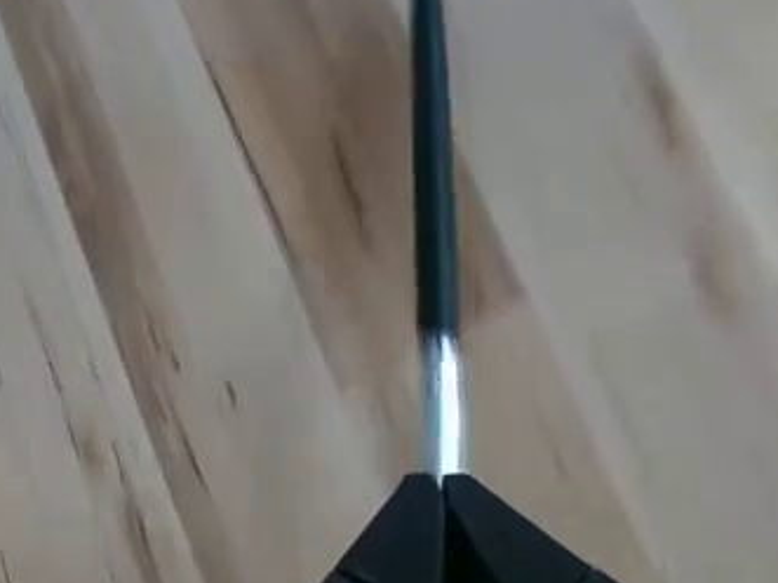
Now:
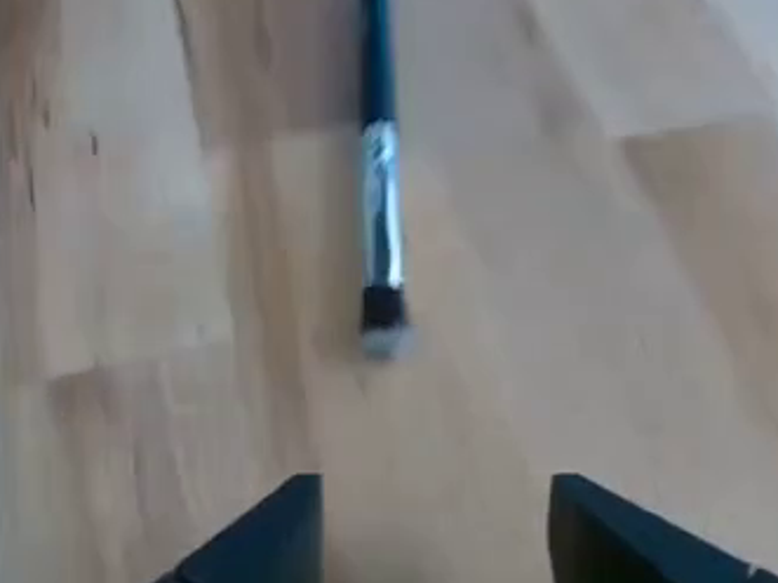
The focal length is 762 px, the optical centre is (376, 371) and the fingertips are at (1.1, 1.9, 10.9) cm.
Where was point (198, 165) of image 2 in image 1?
[339, 406]
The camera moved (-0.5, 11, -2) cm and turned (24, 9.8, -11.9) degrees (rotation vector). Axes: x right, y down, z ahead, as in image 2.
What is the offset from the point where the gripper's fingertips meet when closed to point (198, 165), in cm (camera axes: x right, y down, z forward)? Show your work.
In image 1: (339, 406)
Lens distortion: small
Corrected for the turn = (339, 406) rotated by (-24, -9.8, 11.9) degrees = (149, 732)
Disparity in y = 732 - 165 = 567 px
Pixels from centre = 732 - 371 = 361 px
Depth = (focal length * move down - pixels from centre * move ahead) / disparity = (762 * 11 - 361 * (-2)) / 567 = (8382 - (-722)) / 567 = 9104 / 567 = 16.1 cm
Right of the camera = (x - centre x) * depth / focal length = (198 - 376) * 16.1 / 762 = -3.8 cm
Down from the camera = (y - centre y) * depth / focal length = (165 - 371) * 16.1 / 762 = -4.4 cm
From the fingertips = (right, down, depth) - fingertips = (-3.8, -4.4, 16.1) - (1.1, 1.9, 10.9) = (-4.9, -6.3, 5.2) cm
Would the fingertips close on that exact spot? no
